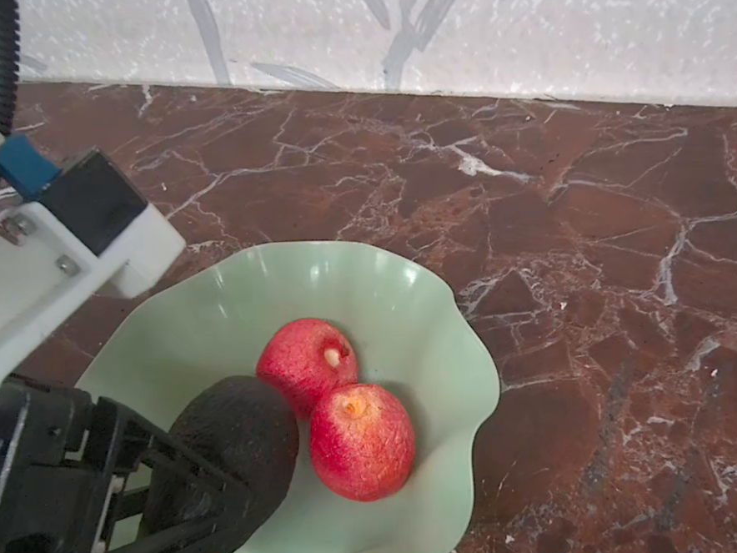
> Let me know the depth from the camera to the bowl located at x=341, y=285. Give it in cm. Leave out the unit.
36
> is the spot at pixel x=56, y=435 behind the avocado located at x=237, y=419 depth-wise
No.
